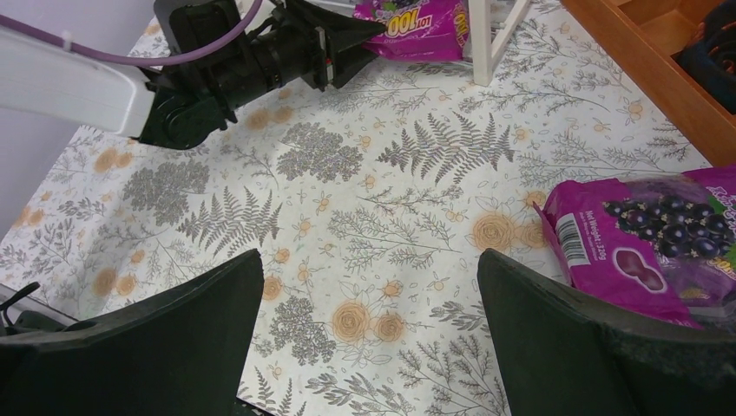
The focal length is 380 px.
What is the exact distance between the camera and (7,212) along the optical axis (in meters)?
0.633

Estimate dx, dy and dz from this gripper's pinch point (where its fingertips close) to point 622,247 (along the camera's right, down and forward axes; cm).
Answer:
(18.7, 0.8, 12.6)

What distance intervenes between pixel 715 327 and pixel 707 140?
0.200 m

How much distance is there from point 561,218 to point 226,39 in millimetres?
330

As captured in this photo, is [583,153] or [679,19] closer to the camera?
[583,153]

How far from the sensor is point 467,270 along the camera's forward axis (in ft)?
1.226

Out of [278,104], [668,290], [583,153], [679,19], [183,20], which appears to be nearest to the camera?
[668,290]

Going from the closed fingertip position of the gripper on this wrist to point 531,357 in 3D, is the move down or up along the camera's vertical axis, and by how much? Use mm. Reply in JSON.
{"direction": "down", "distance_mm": 20}

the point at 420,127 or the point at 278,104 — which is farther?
the point at 278,104

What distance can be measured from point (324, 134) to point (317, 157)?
3.4 cm

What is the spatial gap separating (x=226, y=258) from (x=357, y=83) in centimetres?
28.9

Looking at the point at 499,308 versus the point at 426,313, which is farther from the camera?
the point at 426,313

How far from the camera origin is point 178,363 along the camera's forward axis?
0.085m

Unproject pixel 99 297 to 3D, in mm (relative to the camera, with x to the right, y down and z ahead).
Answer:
(-361, 113, 493)

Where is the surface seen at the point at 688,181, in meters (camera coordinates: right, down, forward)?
(0.249, -0.024, 0.291)

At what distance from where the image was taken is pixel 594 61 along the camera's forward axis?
42.8 cm

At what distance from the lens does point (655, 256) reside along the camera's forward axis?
26.9 cm

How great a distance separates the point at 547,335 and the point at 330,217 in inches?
14.32

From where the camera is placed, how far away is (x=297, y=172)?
48.3 centimetres

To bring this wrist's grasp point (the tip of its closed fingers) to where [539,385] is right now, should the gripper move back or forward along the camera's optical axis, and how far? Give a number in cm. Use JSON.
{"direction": "back", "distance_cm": 5.5}

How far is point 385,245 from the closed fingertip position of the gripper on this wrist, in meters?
0.261

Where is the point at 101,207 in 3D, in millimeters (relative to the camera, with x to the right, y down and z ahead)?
(-410, -7, 563)

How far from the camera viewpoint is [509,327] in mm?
116

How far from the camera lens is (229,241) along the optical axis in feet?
1.541

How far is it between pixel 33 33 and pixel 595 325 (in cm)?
39.2

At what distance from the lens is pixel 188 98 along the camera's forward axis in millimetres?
357

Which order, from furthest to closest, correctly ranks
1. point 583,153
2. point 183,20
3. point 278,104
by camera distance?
point 278,104, point 583,153, point 183,20
